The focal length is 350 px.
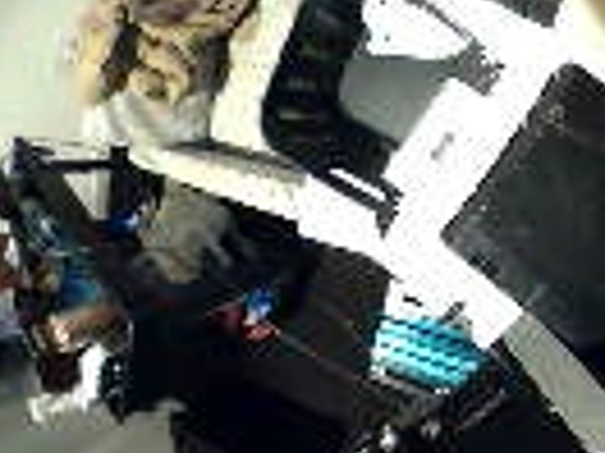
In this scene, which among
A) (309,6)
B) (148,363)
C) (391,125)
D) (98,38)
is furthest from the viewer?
(148,363)

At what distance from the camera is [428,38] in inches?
11.98

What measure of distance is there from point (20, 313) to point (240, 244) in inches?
30.42

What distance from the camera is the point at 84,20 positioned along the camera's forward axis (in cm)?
72.5

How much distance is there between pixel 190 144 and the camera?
1.049m

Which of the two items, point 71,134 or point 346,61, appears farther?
point 71,134

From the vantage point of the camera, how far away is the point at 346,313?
133.4 cm

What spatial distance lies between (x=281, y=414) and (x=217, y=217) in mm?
988

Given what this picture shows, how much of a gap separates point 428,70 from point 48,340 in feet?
2.772

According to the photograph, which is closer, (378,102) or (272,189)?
(378,102)

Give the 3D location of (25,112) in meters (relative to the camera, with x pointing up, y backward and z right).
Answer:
(0.677, -1.809, -1.843)

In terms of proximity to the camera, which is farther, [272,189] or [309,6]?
[272,189]

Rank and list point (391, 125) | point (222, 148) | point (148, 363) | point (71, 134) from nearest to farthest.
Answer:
point (391, 125) < point (148, 363) < point (222, 148) < point (71, 134)

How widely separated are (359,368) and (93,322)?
100.7 centimetres

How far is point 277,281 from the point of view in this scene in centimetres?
114.7

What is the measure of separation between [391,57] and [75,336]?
77.4 cm

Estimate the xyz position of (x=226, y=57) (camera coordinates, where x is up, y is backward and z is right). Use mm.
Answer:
(513, -961, -237)

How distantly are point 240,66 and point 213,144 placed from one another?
0.269 meters

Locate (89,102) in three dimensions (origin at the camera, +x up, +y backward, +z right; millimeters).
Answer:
(303, -774, -561)

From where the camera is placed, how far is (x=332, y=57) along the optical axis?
39.5cm

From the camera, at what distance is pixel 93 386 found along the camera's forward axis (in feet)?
2.228

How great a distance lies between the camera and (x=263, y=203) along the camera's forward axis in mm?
785

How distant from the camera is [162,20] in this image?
76.5 centimetres
